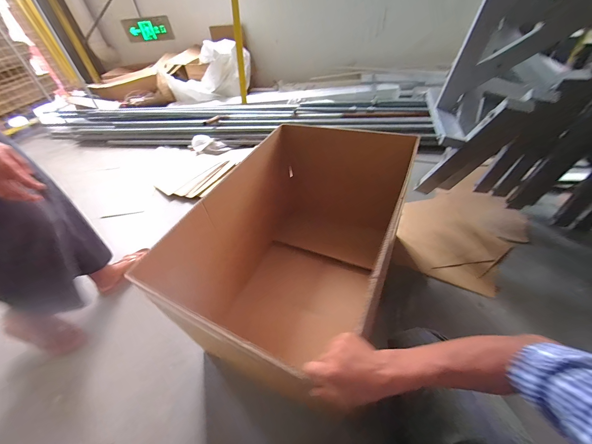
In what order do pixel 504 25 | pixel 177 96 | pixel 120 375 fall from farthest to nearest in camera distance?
1. pixel 177 96
2. pixel 504 25
3. pixel 120 375

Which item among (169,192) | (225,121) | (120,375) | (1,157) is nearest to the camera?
(1,157)

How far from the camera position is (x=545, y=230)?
3.468 feet

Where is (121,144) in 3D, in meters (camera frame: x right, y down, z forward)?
(-1.427, -0.634, 2.053)

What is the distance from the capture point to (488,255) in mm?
1008

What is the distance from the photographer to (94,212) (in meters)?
1.427

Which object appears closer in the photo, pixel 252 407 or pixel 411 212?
pixel 252 407

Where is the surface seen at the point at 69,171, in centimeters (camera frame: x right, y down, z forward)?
(-157.4, -35.1, 174.2)

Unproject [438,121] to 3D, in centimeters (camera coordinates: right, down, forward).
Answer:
(46.2, -32.8, 81.1)

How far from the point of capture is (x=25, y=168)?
514 mm

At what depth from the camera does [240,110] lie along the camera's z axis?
2.104m

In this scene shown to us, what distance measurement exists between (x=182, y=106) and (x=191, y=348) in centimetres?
213.3

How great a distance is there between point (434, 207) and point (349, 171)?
1.589 feet

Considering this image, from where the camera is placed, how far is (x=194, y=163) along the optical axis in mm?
1676

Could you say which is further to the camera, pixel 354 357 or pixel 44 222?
pixel 44 222

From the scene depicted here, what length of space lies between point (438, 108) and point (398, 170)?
0.835 ft

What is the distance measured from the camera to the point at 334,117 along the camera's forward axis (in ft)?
6.453

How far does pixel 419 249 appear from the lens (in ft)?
3.545

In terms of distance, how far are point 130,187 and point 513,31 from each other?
2.089 m

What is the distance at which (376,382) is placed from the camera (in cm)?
33.3

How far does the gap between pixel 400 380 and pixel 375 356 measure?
0.133 feet

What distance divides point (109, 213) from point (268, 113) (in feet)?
4.238

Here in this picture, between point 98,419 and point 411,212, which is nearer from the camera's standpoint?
point 98,419
